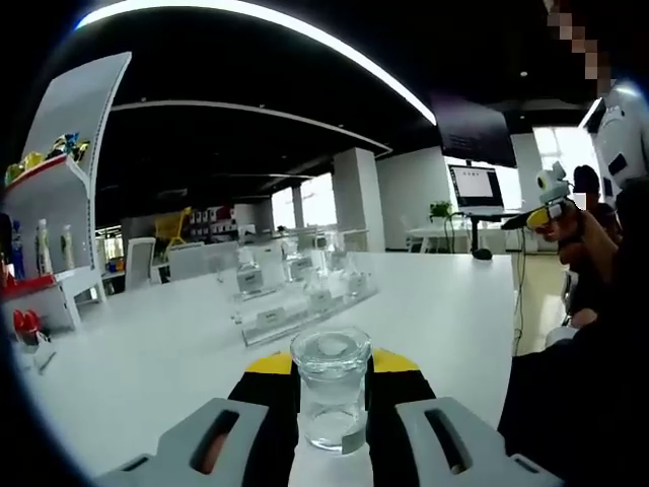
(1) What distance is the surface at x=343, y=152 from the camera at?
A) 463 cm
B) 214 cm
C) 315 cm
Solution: A
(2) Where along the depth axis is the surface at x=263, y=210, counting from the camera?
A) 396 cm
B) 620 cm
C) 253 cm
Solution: B
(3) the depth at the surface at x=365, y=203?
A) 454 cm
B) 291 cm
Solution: A
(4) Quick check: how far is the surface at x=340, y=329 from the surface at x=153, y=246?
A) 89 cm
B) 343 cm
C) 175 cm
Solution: C
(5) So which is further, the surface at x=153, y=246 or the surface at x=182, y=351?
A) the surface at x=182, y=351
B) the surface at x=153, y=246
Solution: B
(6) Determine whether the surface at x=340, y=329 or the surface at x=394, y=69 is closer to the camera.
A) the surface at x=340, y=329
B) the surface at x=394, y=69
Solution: A
